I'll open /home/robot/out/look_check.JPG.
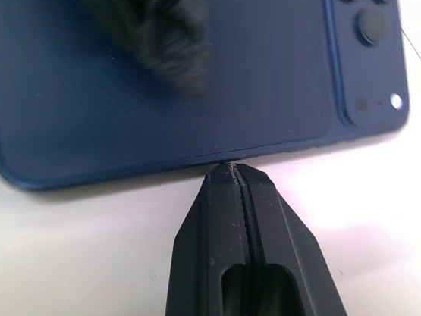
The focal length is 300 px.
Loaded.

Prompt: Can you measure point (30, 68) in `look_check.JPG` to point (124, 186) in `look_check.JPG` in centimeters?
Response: That's roughly 4.2 cm.

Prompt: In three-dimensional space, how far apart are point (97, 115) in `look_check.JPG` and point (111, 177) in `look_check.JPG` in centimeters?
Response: About 1.8 cm.

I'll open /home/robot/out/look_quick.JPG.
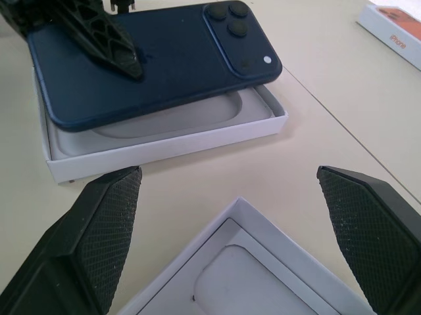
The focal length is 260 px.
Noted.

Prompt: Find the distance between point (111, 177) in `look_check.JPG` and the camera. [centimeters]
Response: Its depth is about 8.4 cm.

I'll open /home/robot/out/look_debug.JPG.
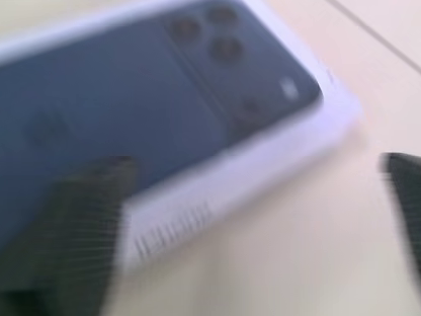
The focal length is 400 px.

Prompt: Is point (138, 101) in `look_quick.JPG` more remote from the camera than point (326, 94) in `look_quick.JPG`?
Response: No.

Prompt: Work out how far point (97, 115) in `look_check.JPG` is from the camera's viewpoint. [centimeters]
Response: Approximately 8.1 cm.

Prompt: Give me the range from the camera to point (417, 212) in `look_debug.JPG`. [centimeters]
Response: Around 8.6 cm.

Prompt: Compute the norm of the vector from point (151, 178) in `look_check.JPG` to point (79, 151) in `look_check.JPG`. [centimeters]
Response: roughly 2.3 cm

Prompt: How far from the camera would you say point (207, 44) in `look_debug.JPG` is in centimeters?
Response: It's roughly 16.4 cm from the lens.

